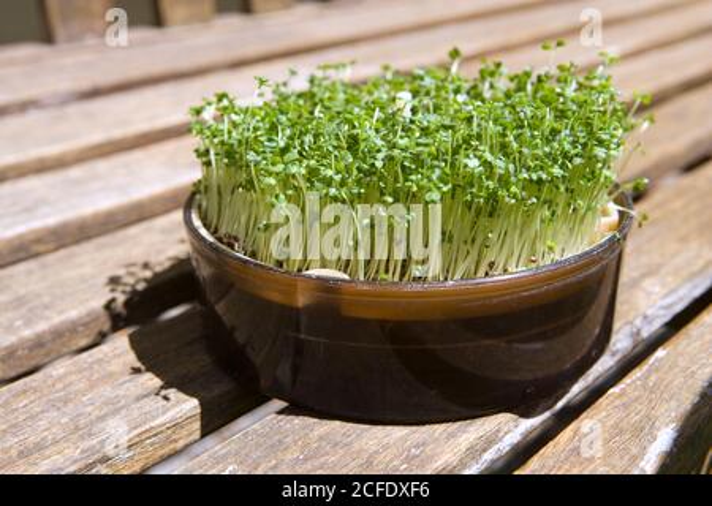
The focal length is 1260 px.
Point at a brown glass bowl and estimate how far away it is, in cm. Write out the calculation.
Location: (415, 332)
Opposite edges: (222, 326), (608, 336)
Span in pixels = √((608 - 222)² + (336 - 326)²) = 386 px
Real span ≈ 11.8 cm
Depth = focal length · real span / span in pixels = 1260 · 11.8 / 386 = 38.5 cm
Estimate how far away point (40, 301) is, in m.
0.457
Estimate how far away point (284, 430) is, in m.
0.393
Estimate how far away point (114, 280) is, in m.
0.474
